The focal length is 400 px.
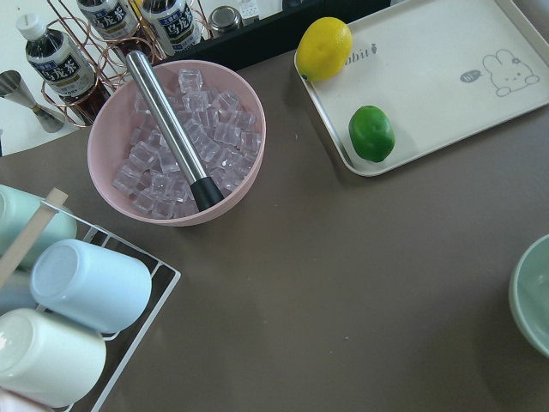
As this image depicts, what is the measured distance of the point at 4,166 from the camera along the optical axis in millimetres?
557

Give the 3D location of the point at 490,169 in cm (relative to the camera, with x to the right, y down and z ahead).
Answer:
(25.7, -4.6, 47.6)

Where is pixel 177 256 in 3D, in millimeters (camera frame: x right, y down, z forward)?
(-118, 58, 483)

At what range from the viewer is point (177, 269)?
47.8 centimetres

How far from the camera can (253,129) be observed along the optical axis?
0.457m

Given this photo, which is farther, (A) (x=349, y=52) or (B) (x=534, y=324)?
(A) (x=349, y=52)

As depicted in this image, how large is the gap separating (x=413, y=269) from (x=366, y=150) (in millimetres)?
146

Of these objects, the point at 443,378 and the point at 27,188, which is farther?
the point at 27,188

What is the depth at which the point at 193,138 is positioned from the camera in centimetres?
46.0

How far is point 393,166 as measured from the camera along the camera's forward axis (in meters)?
0.478

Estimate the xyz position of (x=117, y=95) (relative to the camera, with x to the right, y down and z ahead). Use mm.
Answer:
(-181, -130, 459)

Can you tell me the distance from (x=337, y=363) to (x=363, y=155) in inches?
9.26

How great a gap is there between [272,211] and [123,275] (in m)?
0.193

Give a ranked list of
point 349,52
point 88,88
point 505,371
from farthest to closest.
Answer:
point 88,88, point 349,52, point 505,371

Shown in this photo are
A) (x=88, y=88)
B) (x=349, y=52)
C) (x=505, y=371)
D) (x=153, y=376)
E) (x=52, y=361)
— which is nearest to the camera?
(x=52, y=361)

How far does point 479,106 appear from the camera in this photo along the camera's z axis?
50.3 centimetres

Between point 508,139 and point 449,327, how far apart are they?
0.241 m

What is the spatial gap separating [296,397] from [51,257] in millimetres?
275

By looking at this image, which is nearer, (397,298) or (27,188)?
(397,298)

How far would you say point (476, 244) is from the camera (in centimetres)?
44.9

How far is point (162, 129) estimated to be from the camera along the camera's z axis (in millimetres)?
429

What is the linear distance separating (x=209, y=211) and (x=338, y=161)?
18.8 centimetres

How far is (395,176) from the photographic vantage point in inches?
19.13
